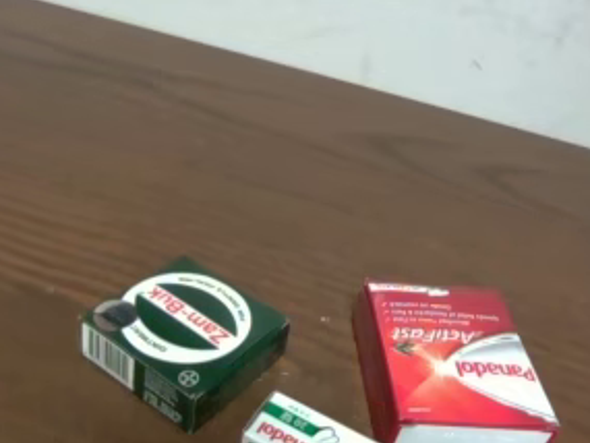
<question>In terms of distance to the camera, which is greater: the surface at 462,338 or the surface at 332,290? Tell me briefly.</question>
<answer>the surface at 332,290</answer>
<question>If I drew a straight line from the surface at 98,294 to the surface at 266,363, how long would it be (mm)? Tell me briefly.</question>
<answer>Somewhere around 92 mm.</answer>
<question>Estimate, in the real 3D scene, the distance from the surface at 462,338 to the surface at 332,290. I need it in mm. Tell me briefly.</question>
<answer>Just about 84 mm.</answer>
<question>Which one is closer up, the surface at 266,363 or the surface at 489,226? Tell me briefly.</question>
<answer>The nearer one is the surface at 266,363.</answer>
